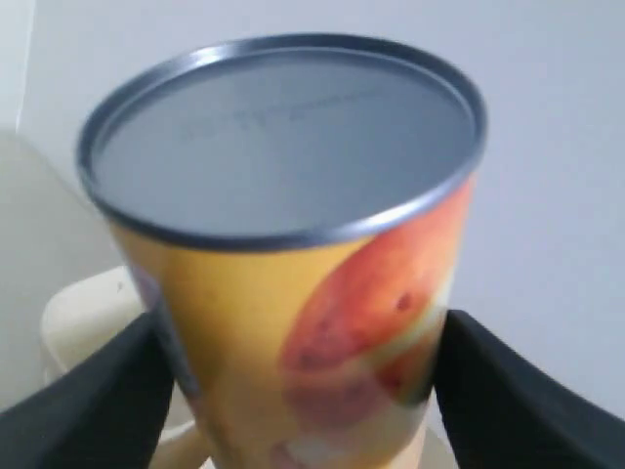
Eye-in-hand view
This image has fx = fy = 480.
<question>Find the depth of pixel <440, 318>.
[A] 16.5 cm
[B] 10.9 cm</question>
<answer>[B] 10.9 cm</answer>
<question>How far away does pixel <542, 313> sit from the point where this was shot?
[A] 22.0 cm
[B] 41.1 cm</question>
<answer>[B] 41.1 cm</answer>
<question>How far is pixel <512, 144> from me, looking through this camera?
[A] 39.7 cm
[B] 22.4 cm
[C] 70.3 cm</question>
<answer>[A] 39.7 cm</answer>
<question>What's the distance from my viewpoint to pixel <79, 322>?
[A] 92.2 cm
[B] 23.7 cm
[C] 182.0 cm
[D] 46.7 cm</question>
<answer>[D] 46.7 cm</answer>
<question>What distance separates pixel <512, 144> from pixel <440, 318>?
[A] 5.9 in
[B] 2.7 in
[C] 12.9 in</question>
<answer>[C] 12.9 in</answer>
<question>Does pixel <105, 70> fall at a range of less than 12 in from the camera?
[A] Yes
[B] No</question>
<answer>[B] No</answer>
